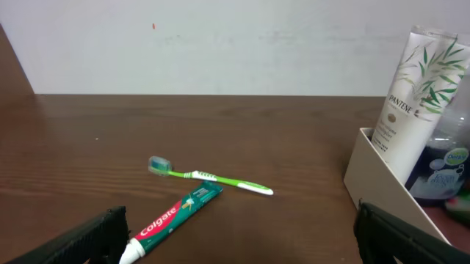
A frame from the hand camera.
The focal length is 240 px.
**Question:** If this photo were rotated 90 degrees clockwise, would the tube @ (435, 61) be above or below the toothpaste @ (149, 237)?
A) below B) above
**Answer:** A)

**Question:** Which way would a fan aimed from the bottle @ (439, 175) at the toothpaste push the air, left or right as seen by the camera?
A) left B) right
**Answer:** A)

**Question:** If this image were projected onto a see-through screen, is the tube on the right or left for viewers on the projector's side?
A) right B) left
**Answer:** A)

